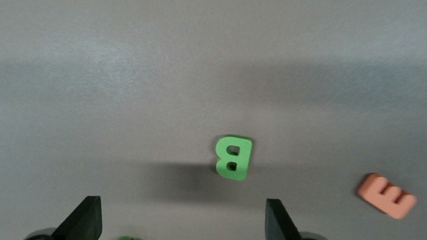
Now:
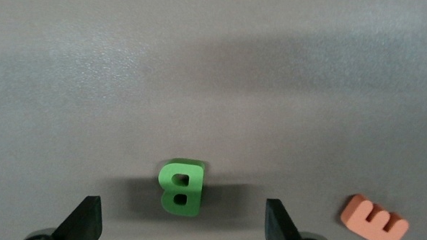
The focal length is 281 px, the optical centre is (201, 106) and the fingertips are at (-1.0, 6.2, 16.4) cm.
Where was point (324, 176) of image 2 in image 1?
[347, 158]
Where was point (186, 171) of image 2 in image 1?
[238, 144]
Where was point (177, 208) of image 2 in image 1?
[228, 173]
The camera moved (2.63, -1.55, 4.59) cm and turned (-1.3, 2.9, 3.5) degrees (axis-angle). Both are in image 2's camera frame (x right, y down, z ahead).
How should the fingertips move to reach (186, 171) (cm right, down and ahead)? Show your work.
In image 1: (238, 144)
Lens distortion: small
Without the rotation = (238, 144) rotated by (1.3, -2.9, -3.5) degrees = (226, 135)
Parallax in x = 226 - 186 = 40 px
Pixels from centre = 226 - 201 = 25 px
Depth = (focal length * move right - pixels from centre * move ahead) / parallax = (281 * 2.63 - 25 * 4.59) / 40 = (739.03 - 114.75) / 40 = 624.28 / 40 = 15.6 cm
Right of the camera = (x - centre x) * depth / focal length = (186 - 201) * 15.6 / 281 = -0.8 cm
Down from the camera = (y - centre y) * depth / focal length = (171 - 106) * 15.6 / 281 = 3.6 cm
From the fingertips = (right, down, depth) - fingertips = (-0.8, 3.6, 15.6) - (-1.0, 6.2, 16.4) = (0.2, -2.6, -0.8) cm
Between the fingers? no
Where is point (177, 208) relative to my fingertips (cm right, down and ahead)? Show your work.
In image 1: (228, 173)
Lens distortion: small
Without the rotation = (228, 173) rotated by (1.3, -2.9, -3.5) degrees = (217, 165)
Parallax in y = 165 - 208 = -43 px
Pixels from centre = 165 - 106 = 59 px
Depth = (focal length * move down - pixels from centre * move ahead) / parallax = (281 * (-1.55) - 59 * 4.59) / (-43) = (-435.55 - 270.81) / (-43) = -706.36 / (-43) = 16.4 cm
Right of the camera = (x - centre x) * depth / focal length = (177 - 201) * 16.4 / 281 = -1.4 cm
Down from the camera = (y - centre y) * depth / focal length = (208 - 106) * 16.4 / 281 = 6.0 cm
From the fingertips = (right, down, depth) - fingertips = (-1.4, 6.0, 16.4) - (-1.0, 6.2, 16.4) = (-0.4, -0.2, 0.0) cm
Between the fingers? yes
